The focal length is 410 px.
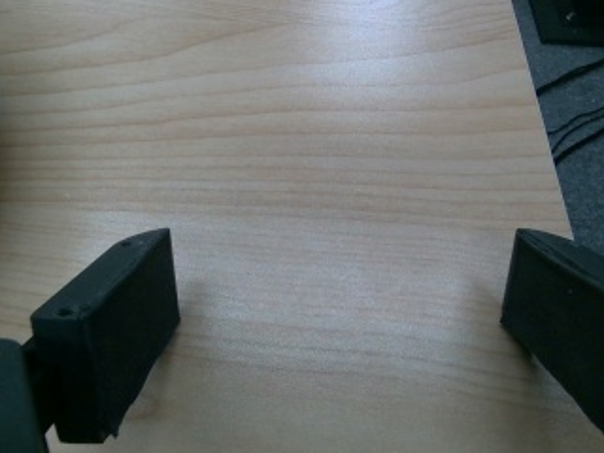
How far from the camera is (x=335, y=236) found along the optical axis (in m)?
0.11

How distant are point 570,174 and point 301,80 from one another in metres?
1.08

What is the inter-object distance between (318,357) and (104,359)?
0.05m

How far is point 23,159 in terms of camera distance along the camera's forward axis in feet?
0.42

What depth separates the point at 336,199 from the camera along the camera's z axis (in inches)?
4.71

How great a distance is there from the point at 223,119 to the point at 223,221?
0.04 metres

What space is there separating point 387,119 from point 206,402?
0.10 m

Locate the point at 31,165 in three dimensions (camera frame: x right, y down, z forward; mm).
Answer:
(-84, -19, 127)

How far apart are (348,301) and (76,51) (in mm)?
135

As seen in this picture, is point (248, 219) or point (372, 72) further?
point (372, 72)

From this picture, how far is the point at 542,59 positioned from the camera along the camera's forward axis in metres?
1.18

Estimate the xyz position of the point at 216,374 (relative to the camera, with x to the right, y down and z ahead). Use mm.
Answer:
(-20, 35, 97)

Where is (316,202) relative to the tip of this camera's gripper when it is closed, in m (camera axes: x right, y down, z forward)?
(-0.006, -0.013, 0.007)

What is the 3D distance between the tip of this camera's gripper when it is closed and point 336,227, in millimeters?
7

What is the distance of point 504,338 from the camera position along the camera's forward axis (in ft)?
0.33

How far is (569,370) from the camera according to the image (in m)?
0.07

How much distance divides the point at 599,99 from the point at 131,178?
4.421 feet

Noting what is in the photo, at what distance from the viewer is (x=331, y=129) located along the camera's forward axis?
0.433ft

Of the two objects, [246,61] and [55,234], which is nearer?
[55,234]

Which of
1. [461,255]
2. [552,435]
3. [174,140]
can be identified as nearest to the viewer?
[552,435]

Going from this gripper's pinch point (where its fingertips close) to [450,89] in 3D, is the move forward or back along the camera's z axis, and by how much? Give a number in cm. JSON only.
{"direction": "forward", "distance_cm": 2.7}

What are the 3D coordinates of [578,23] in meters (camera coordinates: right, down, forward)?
(0.830, -0.610, 1.211)

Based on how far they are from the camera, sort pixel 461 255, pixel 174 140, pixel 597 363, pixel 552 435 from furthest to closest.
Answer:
1. pixel 174 140
2. pixel 461 255
3. pixel 552 435
4. pixel 597 363

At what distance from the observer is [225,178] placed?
0.406 ft

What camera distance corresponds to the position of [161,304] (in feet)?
0.27

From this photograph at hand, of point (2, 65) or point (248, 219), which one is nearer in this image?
point (248, 219)

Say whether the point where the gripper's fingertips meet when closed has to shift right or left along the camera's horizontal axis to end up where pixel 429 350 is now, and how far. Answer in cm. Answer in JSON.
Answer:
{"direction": "right", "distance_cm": 2.1}
